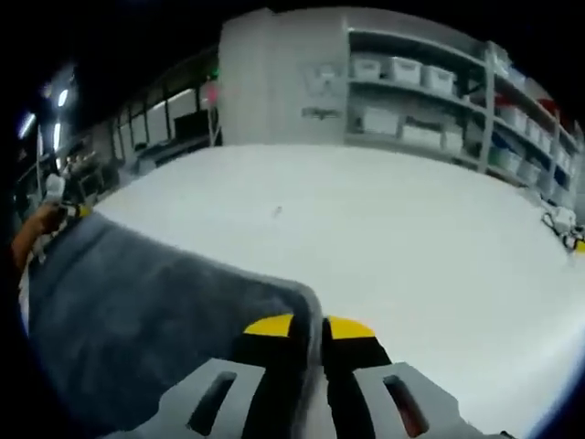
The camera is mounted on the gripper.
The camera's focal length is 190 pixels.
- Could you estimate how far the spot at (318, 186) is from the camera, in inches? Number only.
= 13.1
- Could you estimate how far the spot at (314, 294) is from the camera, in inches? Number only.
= 5.5
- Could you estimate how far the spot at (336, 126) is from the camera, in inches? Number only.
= 82.6
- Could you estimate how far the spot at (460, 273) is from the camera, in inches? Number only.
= 5.8
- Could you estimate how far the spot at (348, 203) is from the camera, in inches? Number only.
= 10.8
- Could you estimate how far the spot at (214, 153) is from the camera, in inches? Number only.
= 27.8
